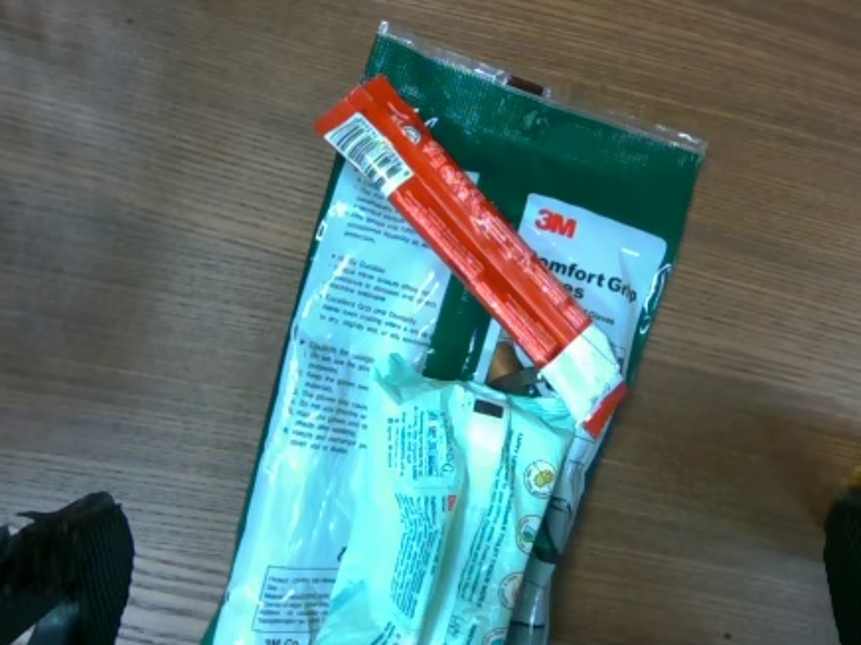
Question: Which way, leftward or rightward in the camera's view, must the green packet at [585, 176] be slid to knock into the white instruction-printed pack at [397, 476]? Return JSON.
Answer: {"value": "leftward"}

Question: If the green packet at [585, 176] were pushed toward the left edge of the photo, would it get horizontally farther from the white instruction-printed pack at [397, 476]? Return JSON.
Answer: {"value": "no"}

